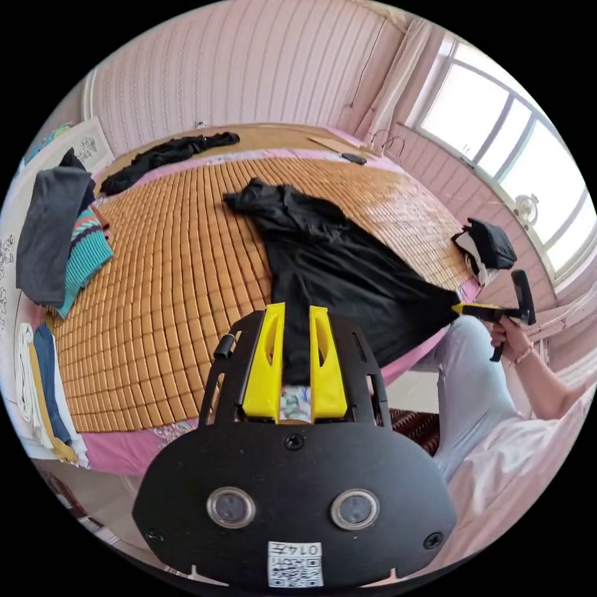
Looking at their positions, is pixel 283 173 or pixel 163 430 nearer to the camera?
pixel 163 430

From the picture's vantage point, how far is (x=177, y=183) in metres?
0.484

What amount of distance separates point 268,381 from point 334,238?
46.3 centimetres

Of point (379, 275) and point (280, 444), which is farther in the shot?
point (379, 275)

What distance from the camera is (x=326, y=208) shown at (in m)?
0.505

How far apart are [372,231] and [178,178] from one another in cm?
78.7

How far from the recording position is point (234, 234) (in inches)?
16.00

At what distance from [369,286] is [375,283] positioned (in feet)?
0.071

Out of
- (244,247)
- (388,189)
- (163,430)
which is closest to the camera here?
(163,430)

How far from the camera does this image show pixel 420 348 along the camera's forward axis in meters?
0.375

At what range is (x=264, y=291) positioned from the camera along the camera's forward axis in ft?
1.145

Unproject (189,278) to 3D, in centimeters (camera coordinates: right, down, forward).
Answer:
(-23.4, -5.5, 32.8)

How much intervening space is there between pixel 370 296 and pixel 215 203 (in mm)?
518

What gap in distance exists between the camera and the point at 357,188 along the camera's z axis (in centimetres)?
65.5

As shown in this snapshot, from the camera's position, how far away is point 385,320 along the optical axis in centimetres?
37.0

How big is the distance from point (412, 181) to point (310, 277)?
135.3 centimetres

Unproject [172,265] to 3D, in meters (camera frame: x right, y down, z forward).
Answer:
(-0.295, -0.091, 0.337)

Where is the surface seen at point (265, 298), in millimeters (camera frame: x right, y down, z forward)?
(-68, -11, 343)

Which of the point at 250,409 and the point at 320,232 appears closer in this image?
the point at 250,409

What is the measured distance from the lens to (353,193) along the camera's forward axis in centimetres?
62.3

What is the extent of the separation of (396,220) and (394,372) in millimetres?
578

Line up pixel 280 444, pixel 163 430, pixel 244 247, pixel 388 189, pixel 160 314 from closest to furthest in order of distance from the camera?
pixel 280 444
pixel 163 430
pixel 160 314
pixel 244 247
pixel 388 189

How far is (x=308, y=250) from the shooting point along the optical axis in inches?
16.46
